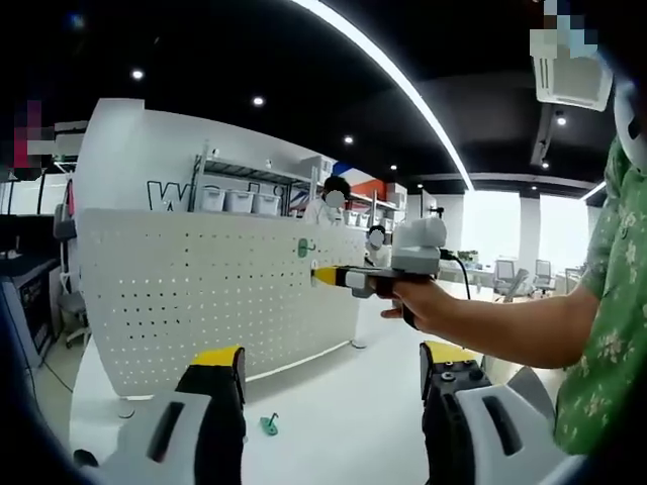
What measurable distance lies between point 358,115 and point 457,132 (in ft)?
5.437

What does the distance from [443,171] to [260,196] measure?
4.352 m

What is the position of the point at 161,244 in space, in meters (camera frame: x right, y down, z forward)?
(-0.276, -0.006, 0.272)

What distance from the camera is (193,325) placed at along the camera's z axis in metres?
0.319

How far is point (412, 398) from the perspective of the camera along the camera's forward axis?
0.369 m

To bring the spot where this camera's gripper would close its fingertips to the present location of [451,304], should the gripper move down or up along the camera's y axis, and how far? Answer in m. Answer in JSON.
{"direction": "down", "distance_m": 0.021}

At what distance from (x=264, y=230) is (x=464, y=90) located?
281.9 cm

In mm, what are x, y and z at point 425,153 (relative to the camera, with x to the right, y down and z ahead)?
(1944, -1906, 3706)

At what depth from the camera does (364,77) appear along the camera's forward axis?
1.862 metres

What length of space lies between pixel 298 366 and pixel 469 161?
15.555ft

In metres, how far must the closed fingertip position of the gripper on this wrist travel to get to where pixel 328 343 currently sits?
0.519

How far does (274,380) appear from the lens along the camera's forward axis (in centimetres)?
42.6

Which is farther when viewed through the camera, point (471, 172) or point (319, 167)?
point (471, 172)

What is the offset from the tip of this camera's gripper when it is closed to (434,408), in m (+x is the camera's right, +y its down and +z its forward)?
(0.045, 0.014, -0.065)

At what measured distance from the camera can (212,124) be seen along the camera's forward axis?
2.215 meters

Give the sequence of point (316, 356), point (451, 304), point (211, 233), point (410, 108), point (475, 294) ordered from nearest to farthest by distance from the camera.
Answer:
point (451, 304), point (211, 233), point (316, 356), point (475, 294), point (410, 108)

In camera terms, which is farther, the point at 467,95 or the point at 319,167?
the point at 319,167

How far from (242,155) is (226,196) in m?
0.882

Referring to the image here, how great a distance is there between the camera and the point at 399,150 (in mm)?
3727

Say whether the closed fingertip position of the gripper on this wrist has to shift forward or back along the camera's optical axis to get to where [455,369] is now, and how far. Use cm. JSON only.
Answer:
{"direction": "back", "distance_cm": 5.1}

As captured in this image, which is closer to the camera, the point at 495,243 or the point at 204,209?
the point at 204,209

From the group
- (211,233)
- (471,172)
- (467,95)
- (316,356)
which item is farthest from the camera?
(471,172)

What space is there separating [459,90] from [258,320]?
295.0cm

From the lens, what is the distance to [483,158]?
3.180m

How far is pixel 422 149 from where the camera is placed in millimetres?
3542

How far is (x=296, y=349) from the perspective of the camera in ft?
1.654

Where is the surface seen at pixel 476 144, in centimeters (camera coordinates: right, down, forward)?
(263.9, -182.9, 281.3)
